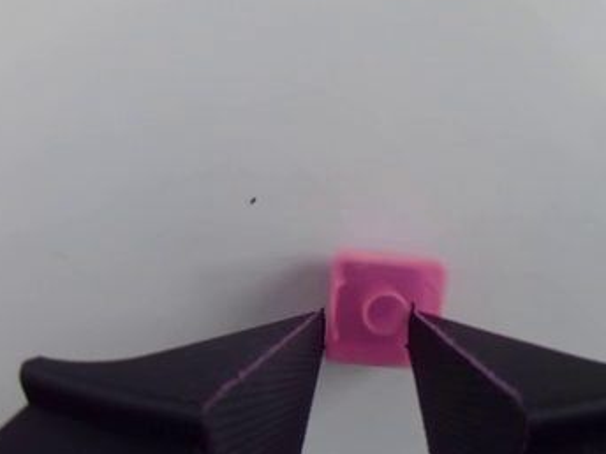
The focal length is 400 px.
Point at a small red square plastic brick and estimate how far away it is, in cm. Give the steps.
Position in the image: (384, 282)
Edges: (330, 305), (439, 314)
Size in pixels = √((439 − 330)² + (314 − 305)²) = 109 px
True size ≈ 3.1 cm
Depth = focal length × true size / size in pixels = 400 × 3.1 / 109 = 11.4 cm
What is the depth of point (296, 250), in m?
0.130
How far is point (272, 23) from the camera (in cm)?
12.6
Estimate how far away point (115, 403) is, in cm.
4.1
